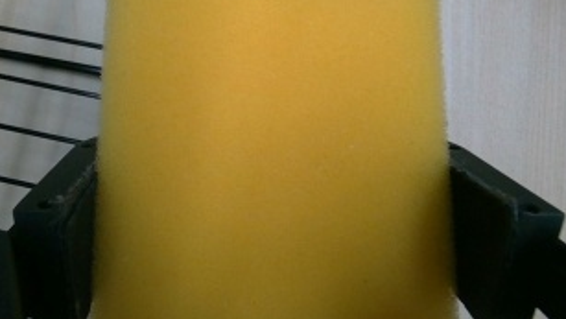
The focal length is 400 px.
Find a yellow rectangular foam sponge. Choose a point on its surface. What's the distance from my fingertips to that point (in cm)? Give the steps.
Where the fingertips would meet: at (262, 159), depth ≈ 11.4 cm
Yellow rectangular foam sponge: at (273, 244), depth ≈ 7.3 cm
Ahead = object depth - fingertip depth = 7.3 - 11.4 = -4.1 cm
Right of the fingertips ≈ -0.1 cm
Down from the fingertips ≈ 1.3 cm
Straight-line distance = √(ahead² + right² + down²) = √((-4.1)² + (-0.1)² + 1.3²) = 4.3 cm
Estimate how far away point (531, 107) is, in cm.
17.9
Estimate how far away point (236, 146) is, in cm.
7.4
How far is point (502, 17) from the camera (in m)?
0.19
